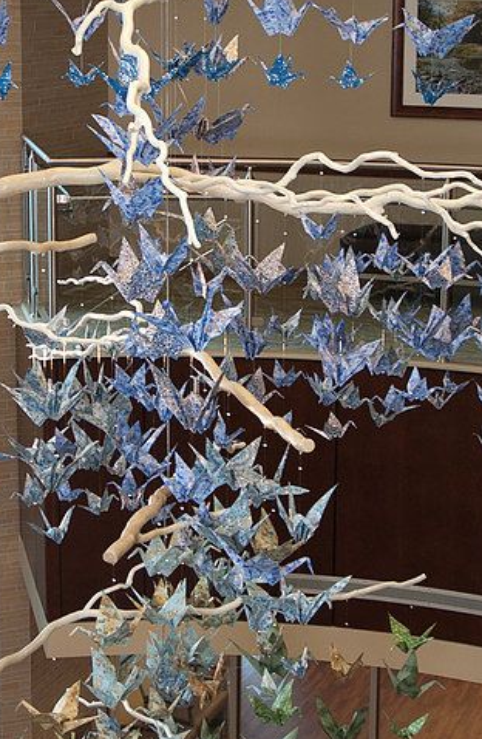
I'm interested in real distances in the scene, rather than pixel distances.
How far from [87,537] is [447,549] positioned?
2.03m

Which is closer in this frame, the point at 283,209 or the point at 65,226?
the point at 283,209

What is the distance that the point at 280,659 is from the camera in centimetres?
331

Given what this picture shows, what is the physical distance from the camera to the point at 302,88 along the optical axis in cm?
1138

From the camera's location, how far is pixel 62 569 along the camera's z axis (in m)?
9.17

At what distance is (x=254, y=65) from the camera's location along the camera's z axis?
1138 cm

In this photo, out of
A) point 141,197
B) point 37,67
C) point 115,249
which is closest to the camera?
point 141,197

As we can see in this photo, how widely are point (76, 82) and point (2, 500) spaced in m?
5.86

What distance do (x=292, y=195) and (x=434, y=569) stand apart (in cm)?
543

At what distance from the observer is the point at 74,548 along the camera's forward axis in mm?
9136

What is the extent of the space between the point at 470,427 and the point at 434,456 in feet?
0.84

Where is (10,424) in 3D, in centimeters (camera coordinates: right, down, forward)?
(-131, 31, 914)

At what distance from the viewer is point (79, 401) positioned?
11.9ft

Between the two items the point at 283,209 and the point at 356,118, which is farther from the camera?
the point at 356,118

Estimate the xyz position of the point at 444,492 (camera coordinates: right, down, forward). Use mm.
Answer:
(1050, 635, 8476)

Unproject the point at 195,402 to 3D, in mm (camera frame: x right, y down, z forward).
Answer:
(-93, 67, 3287)

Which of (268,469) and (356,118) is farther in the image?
(356,118)

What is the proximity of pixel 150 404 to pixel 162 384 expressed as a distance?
1.04 feet

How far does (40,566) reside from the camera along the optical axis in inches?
365

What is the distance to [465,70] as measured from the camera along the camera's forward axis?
35.9 feet

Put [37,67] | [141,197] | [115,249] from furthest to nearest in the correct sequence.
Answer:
[37,67]
[115,249]
[141,197]

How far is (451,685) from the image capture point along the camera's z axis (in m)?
10.3

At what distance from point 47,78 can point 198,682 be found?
7.14 meters
